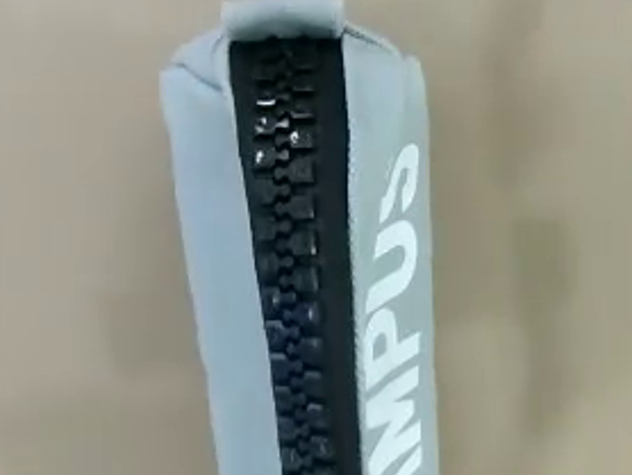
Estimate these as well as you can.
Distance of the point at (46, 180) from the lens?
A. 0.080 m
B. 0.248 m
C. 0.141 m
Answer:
B. 0.248 m
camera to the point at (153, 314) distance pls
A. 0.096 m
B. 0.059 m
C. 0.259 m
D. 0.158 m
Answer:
C. 0.259 m
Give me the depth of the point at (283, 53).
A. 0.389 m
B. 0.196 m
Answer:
B. 0.196 m
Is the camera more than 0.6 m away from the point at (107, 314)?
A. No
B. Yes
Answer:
A. No
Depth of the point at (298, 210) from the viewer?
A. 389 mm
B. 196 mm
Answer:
B. 196 mm
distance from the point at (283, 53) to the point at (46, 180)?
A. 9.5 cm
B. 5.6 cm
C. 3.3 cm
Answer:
A. 9.5 cm
